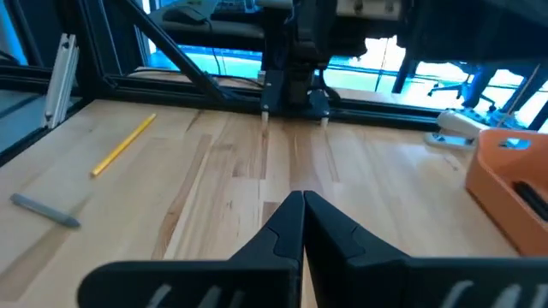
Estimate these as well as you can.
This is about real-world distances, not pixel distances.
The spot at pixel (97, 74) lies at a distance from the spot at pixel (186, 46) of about 36.0 centimeters.
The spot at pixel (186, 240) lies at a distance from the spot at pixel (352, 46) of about 23.0 centimeters.
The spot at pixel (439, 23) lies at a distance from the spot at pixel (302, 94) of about 31.6 centimeters.
